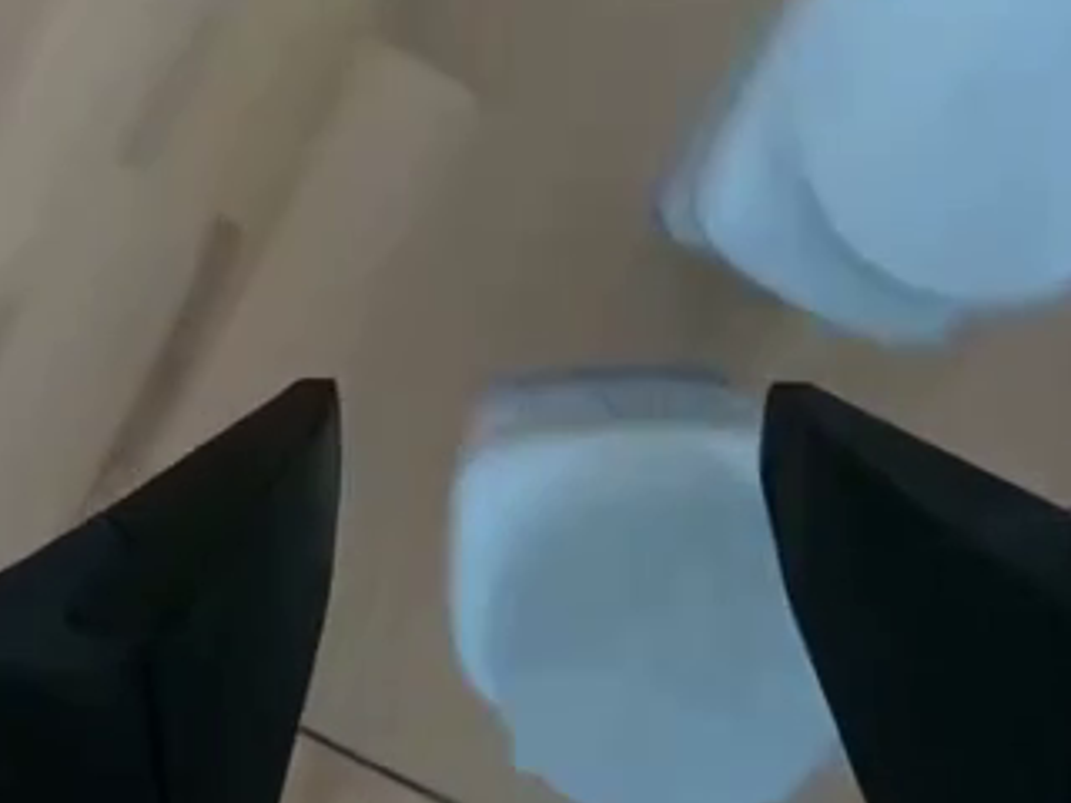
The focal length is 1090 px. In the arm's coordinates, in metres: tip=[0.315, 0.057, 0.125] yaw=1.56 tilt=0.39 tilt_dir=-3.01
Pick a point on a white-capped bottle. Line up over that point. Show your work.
White-capped bottle: at (604, 613)
Where the gripper would land: (557, 377)
Offset right in the image ≈ 0.004 m
Offset up in the image ≈ -0.019 m
Image right, in the arm's axes = (cos(yaw), sin(yaw)) = (cos(1.56), sin(1.56)) = (0.011, 1.000)
Image up, in the arm's axes = (-sin(yaw), cos(yaw)) = (-1.000, 0.011)
Move = offset right × image right + offset up × image up = 0.004 × (0.011, 1.000) + (-0.019) × (-1.000, 0.011) = (0.019, 0.004) m
New position = tip + move = (0.315, 0.057) + (0.019, 0.004) = (0.334, 0.061) m
Distance to move = √(0.019² + 0.004²) = 0.019 m
Lined up to begin with (within 0.02 m)? 0.019 < 0.02, so yes
